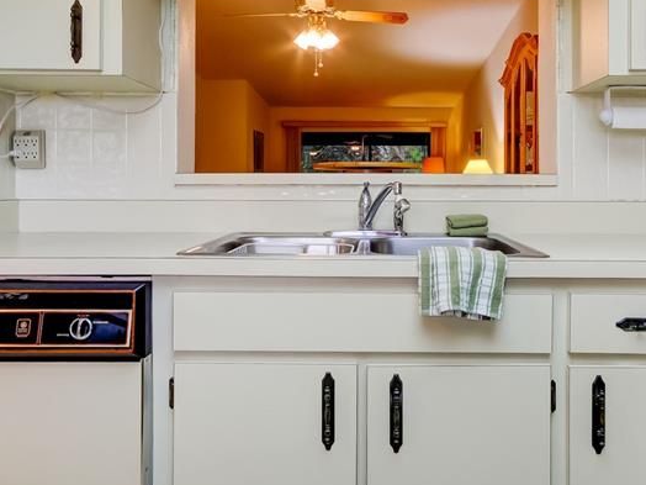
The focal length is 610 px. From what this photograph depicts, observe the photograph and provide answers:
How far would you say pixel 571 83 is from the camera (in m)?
1.85

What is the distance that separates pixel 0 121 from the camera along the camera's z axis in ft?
6.14

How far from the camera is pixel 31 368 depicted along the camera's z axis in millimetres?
1357

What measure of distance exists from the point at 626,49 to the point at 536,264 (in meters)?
0.68

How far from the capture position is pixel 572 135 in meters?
1.87

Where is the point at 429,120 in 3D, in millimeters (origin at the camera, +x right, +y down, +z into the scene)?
(1489, -1704, 8296)

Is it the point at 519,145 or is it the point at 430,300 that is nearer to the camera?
the point at 430,300

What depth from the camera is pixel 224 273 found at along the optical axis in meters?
1.34

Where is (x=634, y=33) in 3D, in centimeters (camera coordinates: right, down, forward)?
(81, -54, 151)

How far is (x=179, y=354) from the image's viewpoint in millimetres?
1382

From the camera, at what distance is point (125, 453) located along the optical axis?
1379mm

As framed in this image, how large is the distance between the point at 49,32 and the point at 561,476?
1.64 m

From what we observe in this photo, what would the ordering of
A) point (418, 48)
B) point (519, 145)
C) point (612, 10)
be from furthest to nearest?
point (418, 48) → point (519, 145) → point (612, 10)

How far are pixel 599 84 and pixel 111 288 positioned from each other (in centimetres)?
141

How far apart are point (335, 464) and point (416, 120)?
24.5ft

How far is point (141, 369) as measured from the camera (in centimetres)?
136

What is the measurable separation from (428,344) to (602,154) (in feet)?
3.18

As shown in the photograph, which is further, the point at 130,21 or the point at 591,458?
the point at 130,21

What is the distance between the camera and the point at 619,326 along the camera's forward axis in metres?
1.31

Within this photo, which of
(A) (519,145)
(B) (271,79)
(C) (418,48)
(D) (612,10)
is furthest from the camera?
(B) (271,79)

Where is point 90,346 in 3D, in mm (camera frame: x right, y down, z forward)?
(-479, 208, 1330)

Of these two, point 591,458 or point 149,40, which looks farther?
point 149,40

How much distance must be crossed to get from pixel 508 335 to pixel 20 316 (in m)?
1.03
